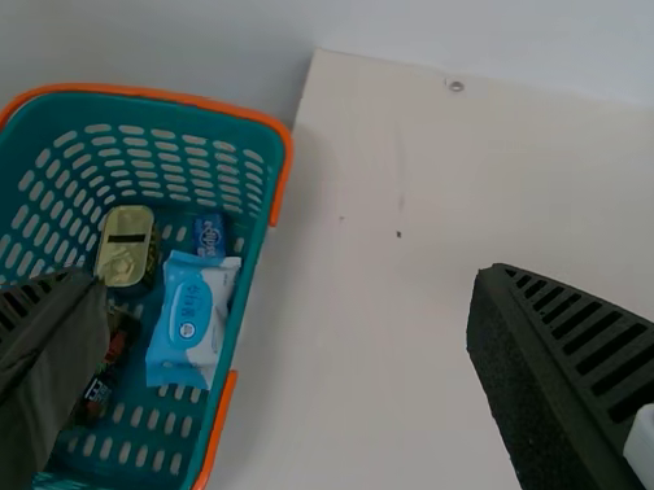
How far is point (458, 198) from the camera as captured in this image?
517 mm

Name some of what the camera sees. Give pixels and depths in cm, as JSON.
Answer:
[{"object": "gold tin", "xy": [129, 245], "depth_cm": 57.1}]

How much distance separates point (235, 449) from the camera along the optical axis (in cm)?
40.4

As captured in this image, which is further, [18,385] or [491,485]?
[491,485]

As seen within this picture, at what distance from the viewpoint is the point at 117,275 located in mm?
555

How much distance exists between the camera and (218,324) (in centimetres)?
53.3

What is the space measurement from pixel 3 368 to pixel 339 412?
365 millimetres

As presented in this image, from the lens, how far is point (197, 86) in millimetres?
683

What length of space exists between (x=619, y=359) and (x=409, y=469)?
361 mm

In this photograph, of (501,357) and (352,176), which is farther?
(352,176)

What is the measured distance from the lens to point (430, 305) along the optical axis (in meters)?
0.466

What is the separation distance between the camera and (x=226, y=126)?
0.502 metres

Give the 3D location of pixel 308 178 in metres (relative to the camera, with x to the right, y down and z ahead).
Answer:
(-0.019, -0.069, 0.518)

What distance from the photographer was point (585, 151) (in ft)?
1.818

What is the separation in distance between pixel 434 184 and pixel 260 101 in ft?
0.961

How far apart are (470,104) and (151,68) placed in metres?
0.417

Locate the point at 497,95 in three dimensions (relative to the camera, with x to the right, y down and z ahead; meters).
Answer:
(0.197, -0.173, 0.581)
